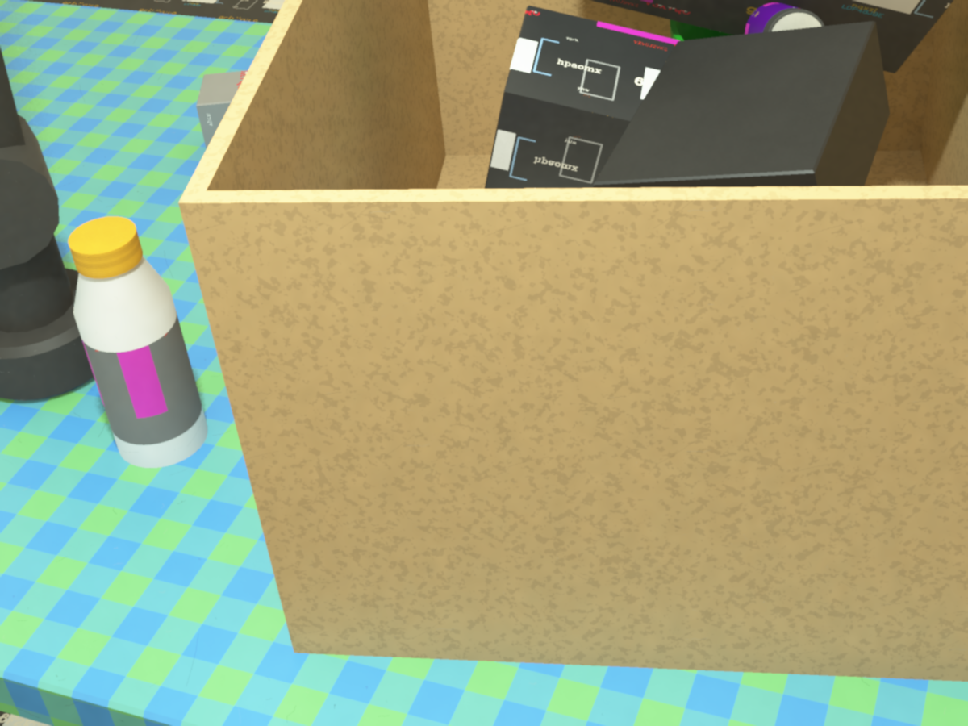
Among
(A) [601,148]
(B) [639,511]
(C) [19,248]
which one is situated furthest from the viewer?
(C) [19,248]

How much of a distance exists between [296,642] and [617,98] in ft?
0.877

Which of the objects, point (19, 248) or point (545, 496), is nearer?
point (545, 496)

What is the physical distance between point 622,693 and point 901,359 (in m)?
0.185

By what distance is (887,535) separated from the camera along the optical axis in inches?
20.06

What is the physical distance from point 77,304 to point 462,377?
0.783 feet

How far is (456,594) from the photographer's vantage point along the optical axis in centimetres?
55.8

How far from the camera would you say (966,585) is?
1.707ft

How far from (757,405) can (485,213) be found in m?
0.115

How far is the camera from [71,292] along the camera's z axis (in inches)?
29.38

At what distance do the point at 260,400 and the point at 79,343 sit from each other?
0.847ft

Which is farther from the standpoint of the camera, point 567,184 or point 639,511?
point 567,184

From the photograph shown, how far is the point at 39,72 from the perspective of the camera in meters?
1.039

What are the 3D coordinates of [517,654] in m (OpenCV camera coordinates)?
(0.013, 0.117, 0.576)

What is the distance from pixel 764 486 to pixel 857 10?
254 mm

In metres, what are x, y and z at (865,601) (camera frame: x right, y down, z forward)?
(0.142, 0.089, 0.532)

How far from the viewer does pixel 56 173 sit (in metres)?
0.922

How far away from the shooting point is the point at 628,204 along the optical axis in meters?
0.436

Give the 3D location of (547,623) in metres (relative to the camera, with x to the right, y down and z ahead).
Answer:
(0.025, 0.102, 0.562)

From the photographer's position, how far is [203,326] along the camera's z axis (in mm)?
778

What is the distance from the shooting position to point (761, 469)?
49.7 cm

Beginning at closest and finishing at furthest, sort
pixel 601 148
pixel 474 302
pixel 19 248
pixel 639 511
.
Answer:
1. pixel 474 302
2. pixel 639 511
3. pixel 601 148
4. pixel 19 248

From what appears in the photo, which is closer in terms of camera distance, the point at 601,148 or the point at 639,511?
the point at 639,511
